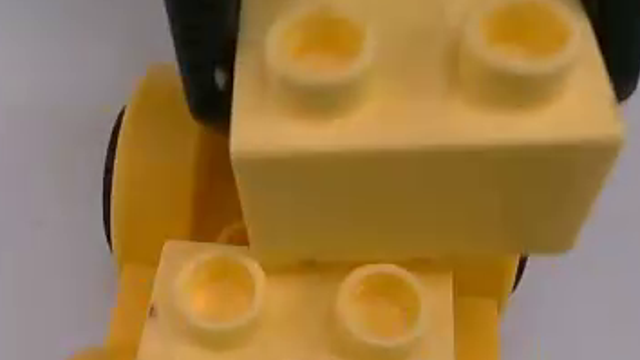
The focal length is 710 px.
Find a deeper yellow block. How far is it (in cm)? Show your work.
Location: (425, 102)
Edges: (236, 83), (602, 65)
Size in the image = sqrt((602 - 236)^2 + (83 - 65)^2) = 366 px
True size: about 3.3 cm
Depth = focal length * true size / size in the image = 710 * 3.3 / 366 = 6.4 cm
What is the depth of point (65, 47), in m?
0.151
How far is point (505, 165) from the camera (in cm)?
6.2
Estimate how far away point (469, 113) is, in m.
0.061
